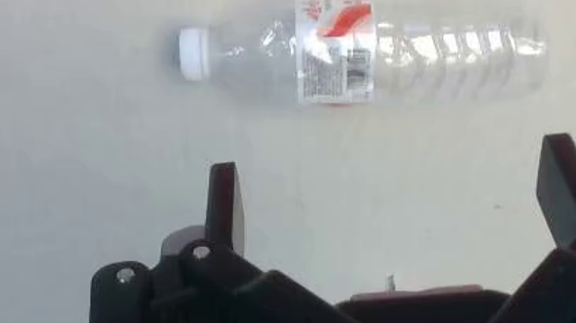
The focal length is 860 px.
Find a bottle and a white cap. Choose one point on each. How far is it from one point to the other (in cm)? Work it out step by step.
Bottle: pixel (331, 50), depth ≈ 51.4 cm
White cap: pixel (192, 38), depth ≈ 53.4 cm
Offset across the image ≈ 8.6 cm
Depth offset = 53.4 - 51.4 = 2.0 cm
Straight-line distance = √(offset across the image² + depth offset²) = √(8.6² + 2.0²) = 8.8 cm
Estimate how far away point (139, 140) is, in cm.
62.2
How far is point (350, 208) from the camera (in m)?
0.661
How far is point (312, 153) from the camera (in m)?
0.629
